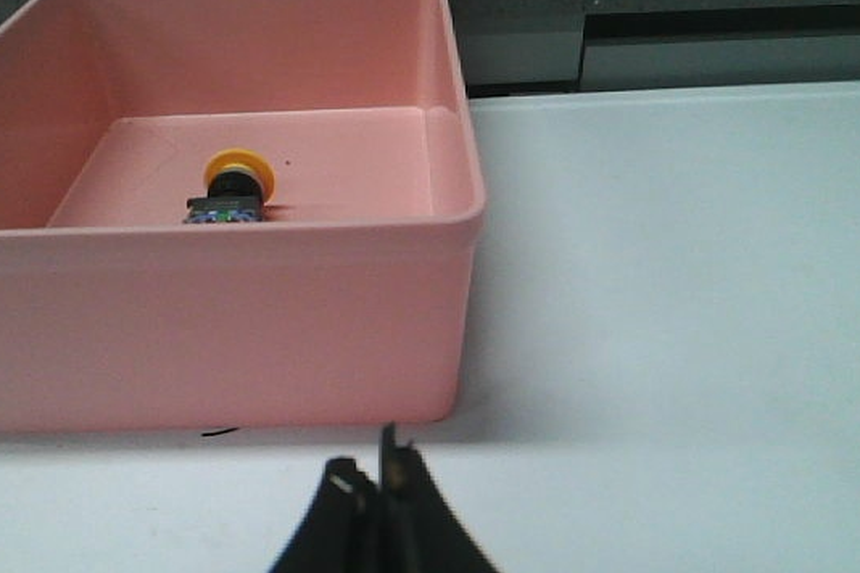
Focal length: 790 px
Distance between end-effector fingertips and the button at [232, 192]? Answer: 0.314m.
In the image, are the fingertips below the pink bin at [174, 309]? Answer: Yes.
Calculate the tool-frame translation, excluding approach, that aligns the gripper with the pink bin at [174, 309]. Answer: 0.068m to the left; 0.029m down.
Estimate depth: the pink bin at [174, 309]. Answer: 0.273m.
